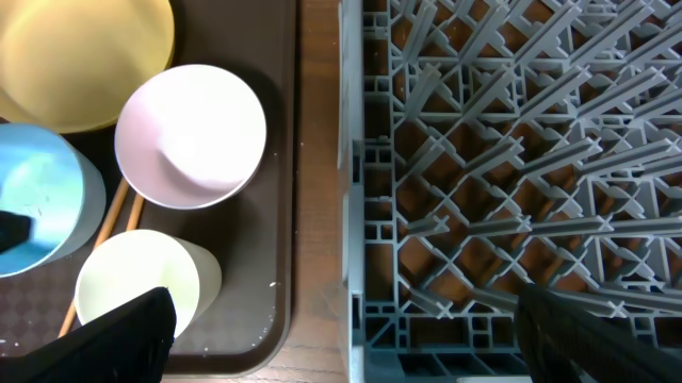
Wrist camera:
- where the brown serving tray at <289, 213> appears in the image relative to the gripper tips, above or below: above
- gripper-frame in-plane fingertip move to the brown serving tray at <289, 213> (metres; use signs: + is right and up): [-0.044, -0.074]
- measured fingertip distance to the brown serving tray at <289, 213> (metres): 0.214
